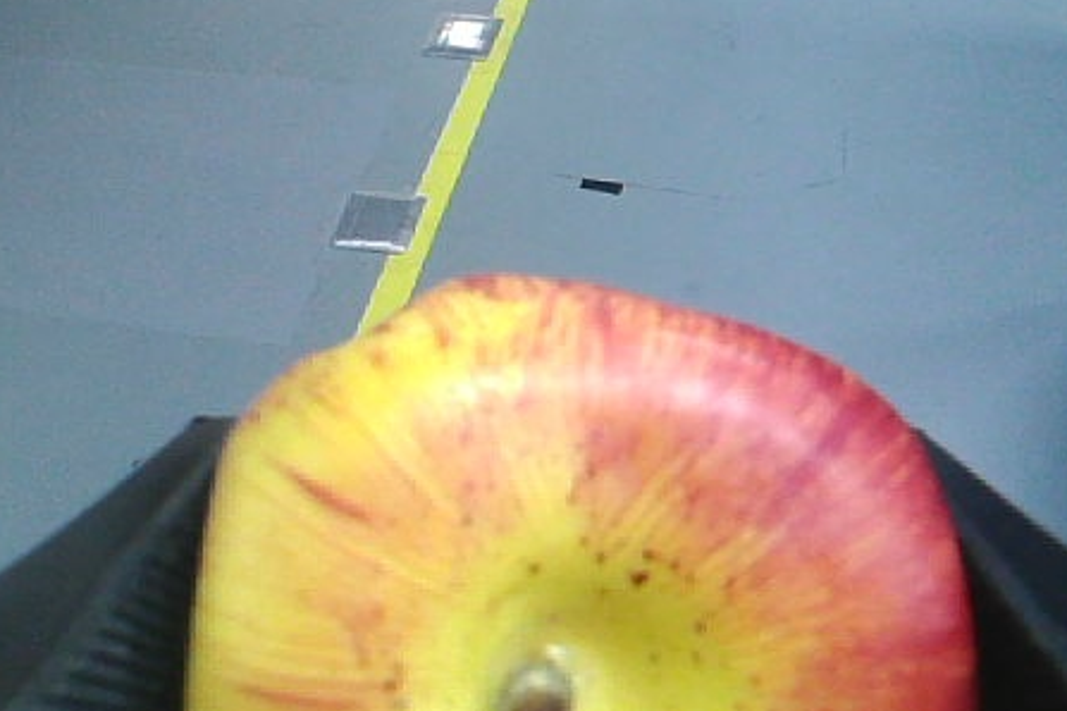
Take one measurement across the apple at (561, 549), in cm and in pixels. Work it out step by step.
Real size ≈ 5.9 cm
Edges: (204, 549), (958, 549)
Size in pixels = 958 - 204 = 754 px
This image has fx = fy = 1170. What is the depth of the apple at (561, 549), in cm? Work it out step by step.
Distance = focal length × real size / size in pixels = 1170 × 5.9 / 754 = 9.2 cm
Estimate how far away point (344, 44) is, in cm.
203.7
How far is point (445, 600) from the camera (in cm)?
8.8
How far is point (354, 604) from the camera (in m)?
0.09
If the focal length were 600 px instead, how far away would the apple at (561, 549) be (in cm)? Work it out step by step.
Distance = focal length × real size / size in pixels = 600 × 5.9 / 754 = 4.7 cm
